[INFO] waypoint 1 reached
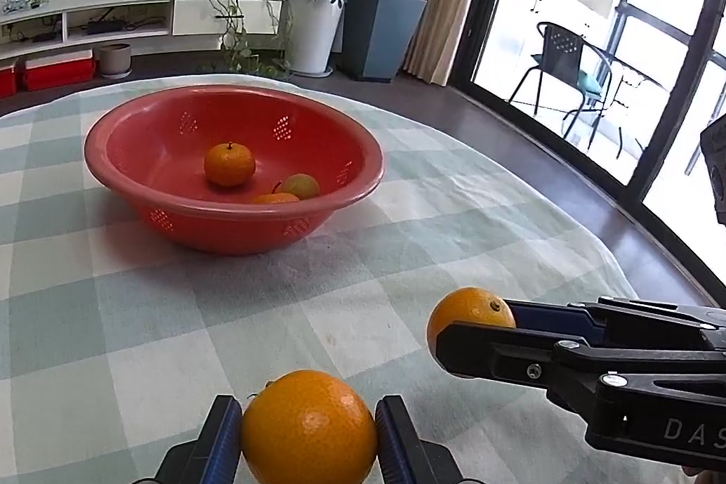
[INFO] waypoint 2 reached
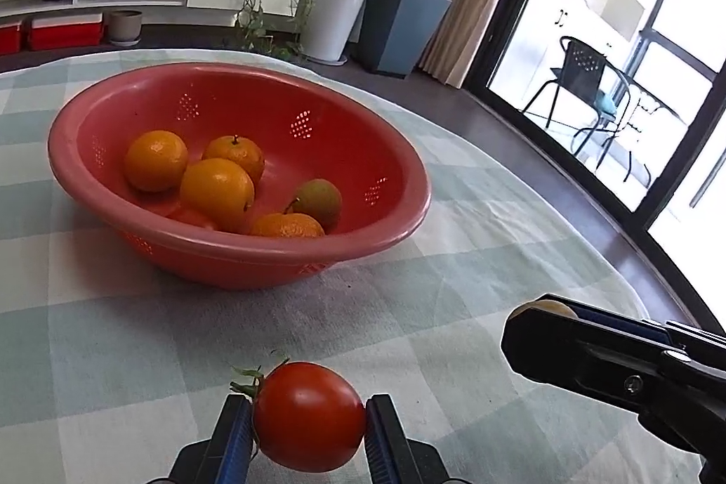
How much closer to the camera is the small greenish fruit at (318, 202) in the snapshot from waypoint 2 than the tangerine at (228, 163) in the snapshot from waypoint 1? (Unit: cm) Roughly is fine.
6 centimeters
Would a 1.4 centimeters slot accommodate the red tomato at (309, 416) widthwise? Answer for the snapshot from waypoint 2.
no
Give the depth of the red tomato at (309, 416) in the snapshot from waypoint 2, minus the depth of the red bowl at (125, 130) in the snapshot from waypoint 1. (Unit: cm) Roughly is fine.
-16 centimeters
